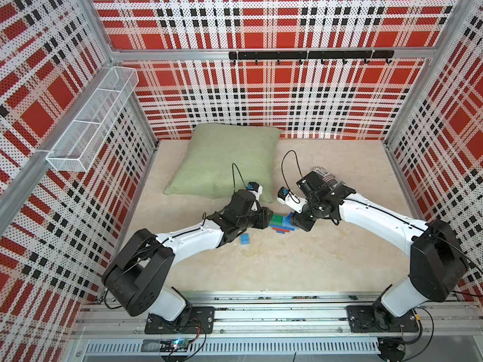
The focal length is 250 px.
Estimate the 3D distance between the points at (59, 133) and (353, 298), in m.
1.004
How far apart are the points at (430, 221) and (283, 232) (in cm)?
59.6
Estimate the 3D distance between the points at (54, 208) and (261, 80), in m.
0.817
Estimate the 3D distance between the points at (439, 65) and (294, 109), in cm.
57.3
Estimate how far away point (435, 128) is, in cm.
95.7
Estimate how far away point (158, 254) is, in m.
0.451
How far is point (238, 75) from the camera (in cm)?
101.4
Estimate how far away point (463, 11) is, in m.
0.798
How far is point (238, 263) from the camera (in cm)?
86.6
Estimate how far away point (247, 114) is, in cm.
117.5
